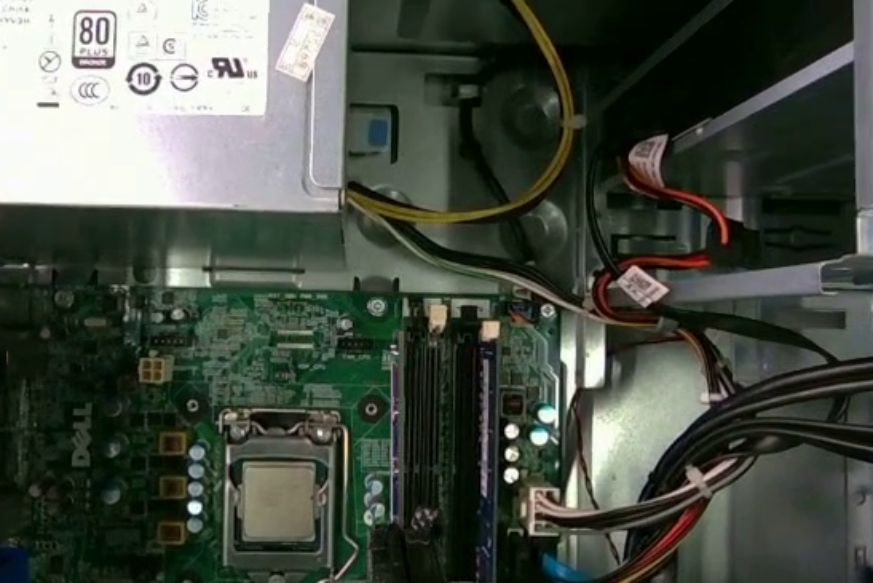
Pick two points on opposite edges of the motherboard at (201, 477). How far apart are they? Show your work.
True span ≈ 23.5 cm
Endpoints: (1, 482), (561, 470)
Span in pixels = √((561 − 1)² + (482 − 470)²) = 560 px
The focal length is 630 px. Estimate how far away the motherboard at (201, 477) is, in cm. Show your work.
Depth = focal length × true span ÷ span in pixels = 630 × 23.5 ÷ 560 = 26.4 cm
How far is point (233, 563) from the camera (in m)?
0.258
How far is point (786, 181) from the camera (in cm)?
24.9
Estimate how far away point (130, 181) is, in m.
0.127
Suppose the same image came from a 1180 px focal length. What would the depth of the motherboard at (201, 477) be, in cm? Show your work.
Depth = focal length × true span ÷ span in pixels = 1180 × 23.5 ÷ 560 = 49.5 cm
